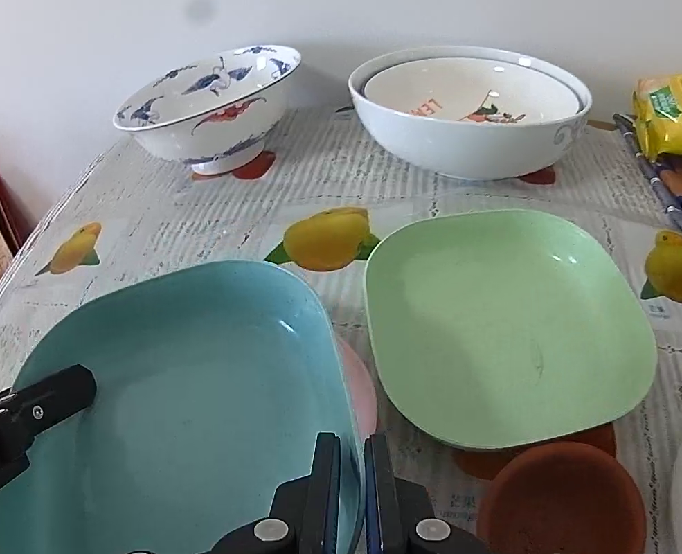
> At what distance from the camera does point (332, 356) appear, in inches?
5.3in
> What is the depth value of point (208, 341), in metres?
0.169m
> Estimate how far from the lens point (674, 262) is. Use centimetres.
23.2cm
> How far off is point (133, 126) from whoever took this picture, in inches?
13.9in
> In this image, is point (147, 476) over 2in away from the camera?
yes
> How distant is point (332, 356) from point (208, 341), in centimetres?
6.3cm
